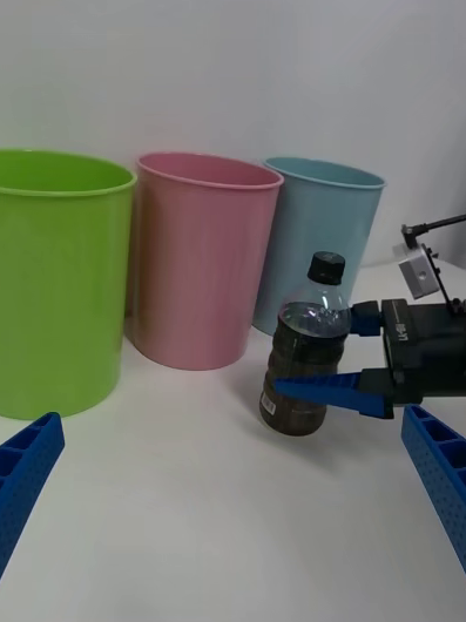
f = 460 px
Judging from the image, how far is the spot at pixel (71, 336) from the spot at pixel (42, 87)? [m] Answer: About 0.253 metres
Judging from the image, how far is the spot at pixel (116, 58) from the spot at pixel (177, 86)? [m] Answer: About 0.076 metres
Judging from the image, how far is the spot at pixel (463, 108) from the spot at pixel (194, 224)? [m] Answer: About 0.717 metres
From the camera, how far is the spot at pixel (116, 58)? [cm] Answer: About 46.8 centimetres
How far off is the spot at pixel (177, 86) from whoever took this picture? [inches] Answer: About 20.4 inches
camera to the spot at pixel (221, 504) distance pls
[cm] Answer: About 36.0 centimetres
